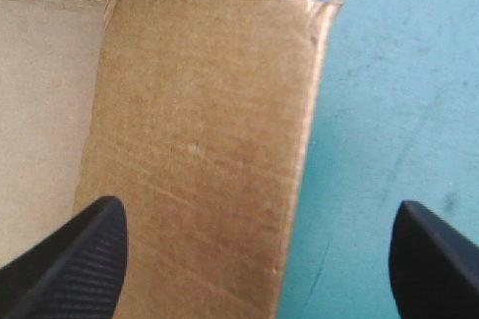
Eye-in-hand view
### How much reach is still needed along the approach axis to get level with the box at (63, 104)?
4.6 inches

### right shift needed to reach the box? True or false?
False

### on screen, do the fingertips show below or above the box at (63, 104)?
Below

